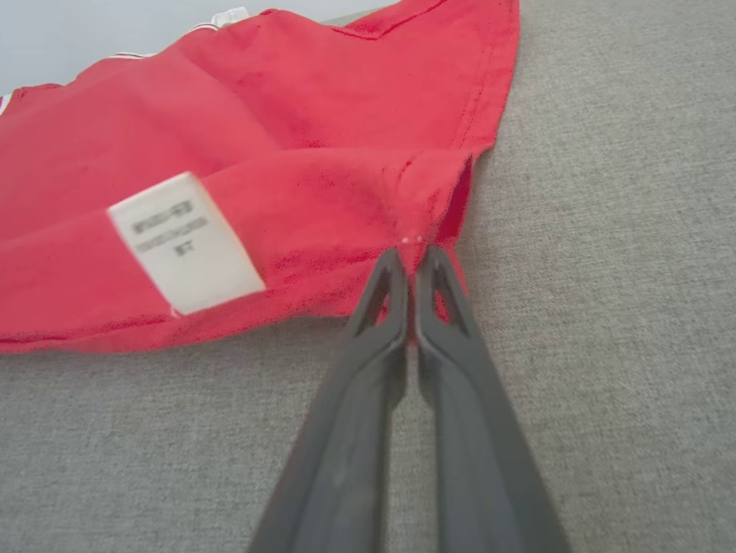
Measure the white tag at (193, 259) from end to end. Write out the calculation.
Actual size ~ 3.8 cm
Opposite edges: (149, 188), (220, 302)
Size in the image = sqrt((220 - 149)**2 + (302 - 188)**2) = 134 px
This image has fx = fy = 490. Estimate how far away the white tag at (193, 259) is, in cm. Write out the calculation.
Distance from the camera = focal length * actual size / size in the image = 490 * 3.8 / 134 = 13.9 cm
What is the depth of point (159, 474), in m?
0.144
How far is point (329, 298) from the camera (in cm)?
14.3
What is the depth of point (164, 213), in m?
0.138
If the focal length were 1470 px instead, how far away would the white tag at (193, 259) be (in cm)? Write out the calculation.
Distance from the camera = focal length * actual size / size in the image = 1470 * 3.8 / 134 = 41.7 cm
